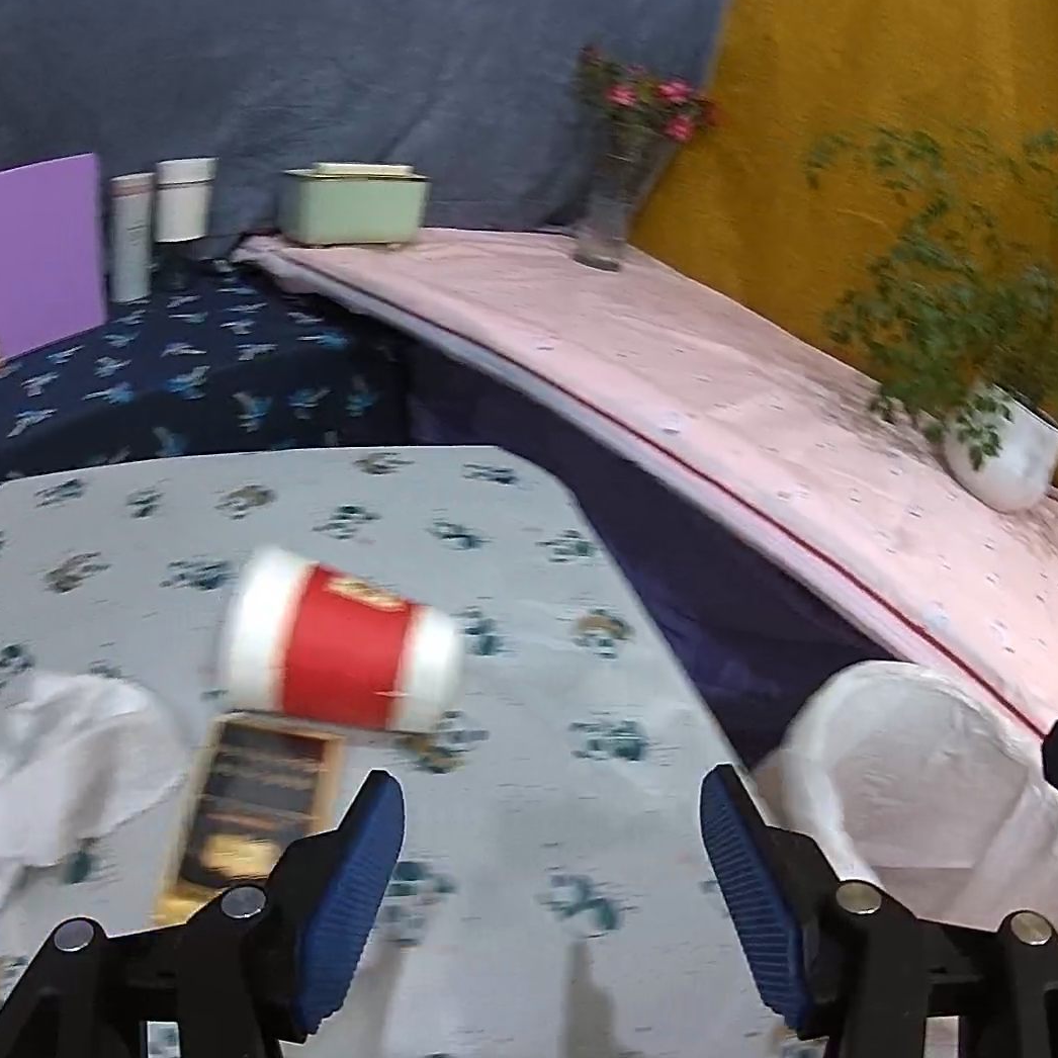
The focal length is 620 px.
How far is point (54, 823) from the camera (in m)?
0.17
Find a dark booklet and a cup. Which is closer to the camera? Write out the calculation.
Dark booklet: at (253, 818), depth ≈ 20.2 cm
Cup: at (341, 654), depth ≈ 22.4 cm
Compare the depths: 20.2 < 22.4
Closer: dark booklet
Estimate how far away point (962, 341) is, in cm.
52.8
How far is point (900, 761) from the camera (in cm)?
40.1
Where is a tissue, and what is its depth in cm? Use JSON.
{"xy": [61, 768], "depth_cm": 17.5}
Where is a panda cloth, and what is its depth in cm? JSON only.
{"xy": [566, 868], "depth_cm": 23.2}
